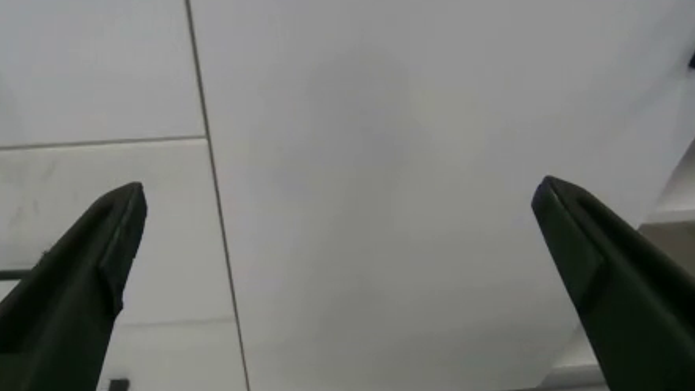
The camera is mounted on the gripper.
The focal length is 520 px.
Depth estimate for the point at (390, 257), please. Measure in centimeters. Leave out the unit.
48.2
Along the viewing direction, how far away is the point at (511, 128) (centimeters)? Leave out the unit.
41.0
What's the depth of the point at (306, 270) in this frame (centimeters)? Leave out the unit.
47.7
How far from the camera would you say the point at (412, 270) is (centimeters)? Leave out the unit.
49.8
